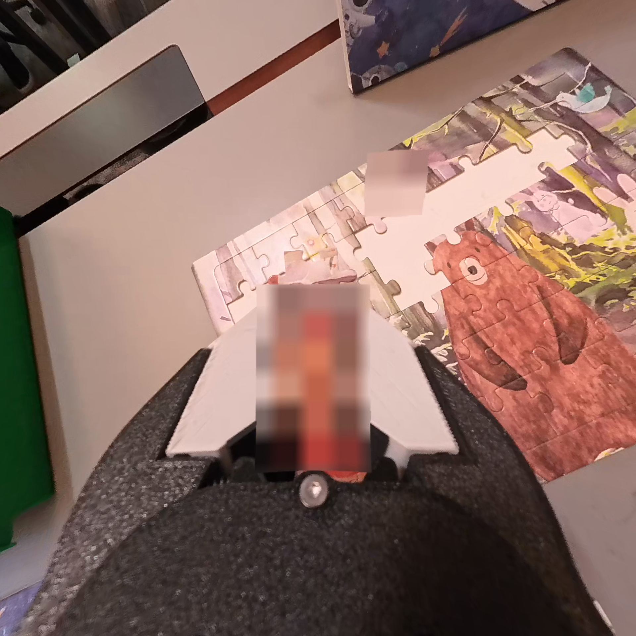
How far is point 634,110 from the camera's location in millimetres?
161

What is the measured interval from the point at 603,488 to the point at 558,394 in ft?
0.147

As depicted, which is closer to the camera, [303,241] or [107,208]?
[303,241]

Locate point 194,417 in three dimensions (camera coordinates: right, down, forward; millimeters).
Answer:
(-32, 26, 70)

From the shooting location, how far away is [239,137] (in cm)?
22.2

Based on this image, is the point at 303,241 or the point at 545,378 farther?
the point at 303,241

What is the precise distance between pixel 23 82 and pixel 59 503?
2399 mm

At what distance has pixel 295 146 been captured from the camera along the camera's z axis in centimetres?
20.8

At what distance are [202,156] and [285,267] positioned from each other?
0.132 meters

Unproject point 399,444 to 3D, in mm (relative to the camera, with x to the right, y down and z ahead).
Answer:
(20, 30, 64)

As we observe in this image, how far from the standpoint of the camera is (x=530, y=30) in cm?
18.7

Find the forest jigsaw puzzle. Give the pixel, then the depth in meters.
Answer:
(516, 309), 0.152 meters

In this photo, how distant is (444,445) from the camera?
0.064 meters

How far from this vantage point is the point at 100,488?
0.055 meters

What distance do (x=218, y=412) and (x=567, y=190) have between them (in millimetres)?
221

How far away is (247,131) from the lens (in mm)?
222

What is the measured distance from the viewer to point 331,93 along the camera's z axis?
21.2 centimetres

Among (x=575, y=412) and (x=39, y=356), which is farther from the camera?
(x=39, y=356)
